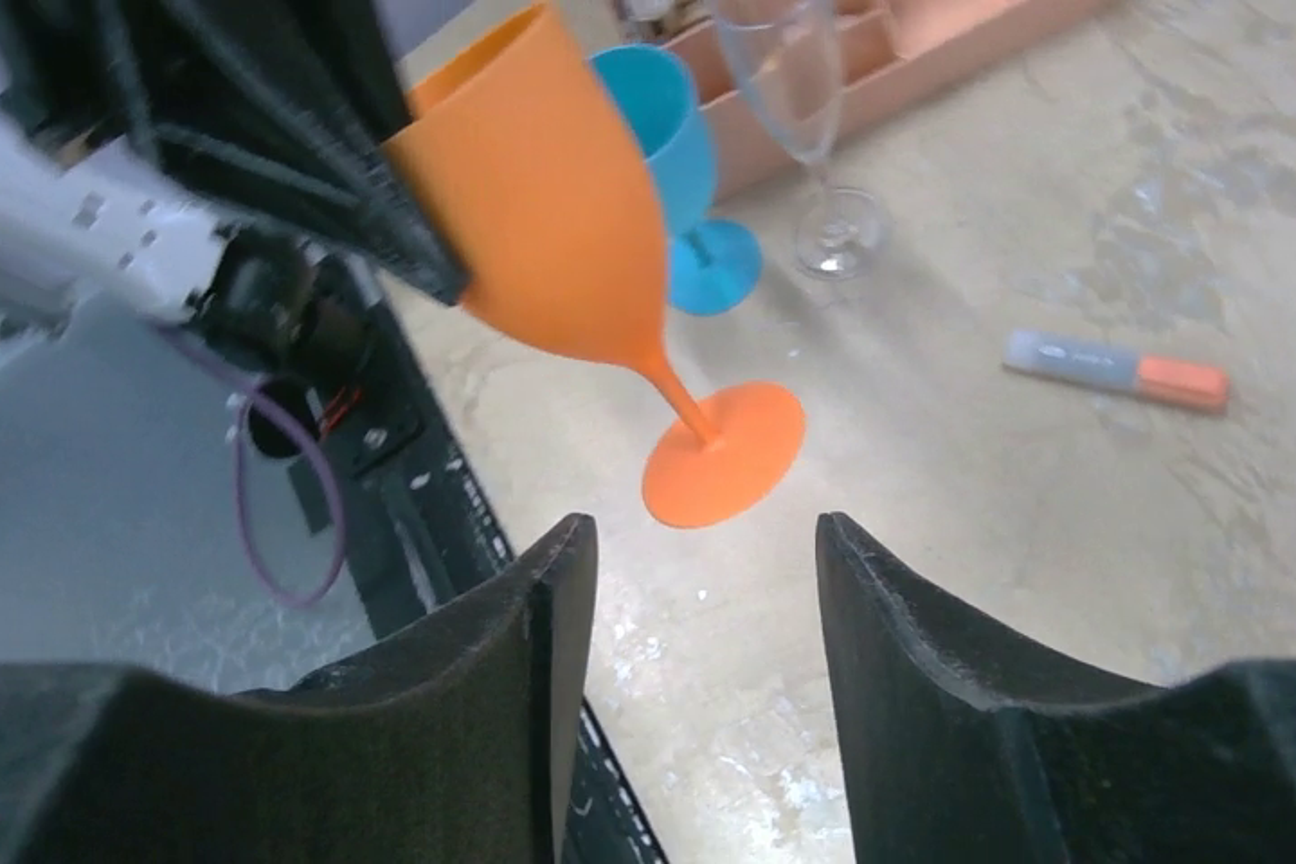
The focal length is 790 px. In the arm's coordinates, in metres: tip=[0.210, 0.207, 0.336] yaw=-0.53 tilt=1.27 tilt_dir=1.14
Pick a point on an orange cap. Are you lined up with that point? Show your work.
Orange cap: pixel (1190, 386)
Spot straight below the gripper: (886, 661)
Offset right in the picture ≈ 0.174 m
Offset up in the picture ≈ 0.138 m
Picture right, in the arm's axes = (cos(yaw), sin(yaw)) = (cos(-0.53), sin(-0.53)) = (0.863, -0.506)
Picture up, in the arm's axes = (-sin(yaw), cos(yaw)) = (0.506, 0.863)
Move = offset right * picture right + offset up * picture up = 0.174 * (0.863, -0.506) + 0.138 * (0.506, 0.863) = (0.220, 0.031) m
Goal = tip + move = (0.210, 0.207) + (0.220, 0.031) = (0.430, 0.238) m
Length of the move = sqrt(0.220^2 + 0.031^2) = 0.222 m
Lined up (within 0.02 m)? 0.222 >= 0.02, so no
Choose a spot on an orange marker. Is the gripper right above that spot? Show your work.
Orange marker: pixel (1046, 355)
Spot straight below the gripper: (886, 661)
Offset right in the picture ≈ 0.105 m
Offset up in the picture ≈ 0.167 m
Picture right, in the arm's axes = (cos(yaw), sin(yaw)) = (cos(-0.53), sin(-0.53)) = (0.863, -0.506)
Picture up, in the arm's axes = (-sin(yaw), cos(yaw)) = (0.506, 0.863)
Move = offset right * picture right + offset up * picture up = 0.105 * (0.863, -0.506) + 0.167 * (0.506, 0.863) = (0.175, 0.091) m
Goal = tip + move = (0.210, 0.207) + (0.175, 0.091) = (0.385, 0.298) m
Length of the move = sqrt(0.175^2 + 0.091^2) = 0.197 m
Lined up (within 0.02 m)? 0.197 >= 0.02, so no
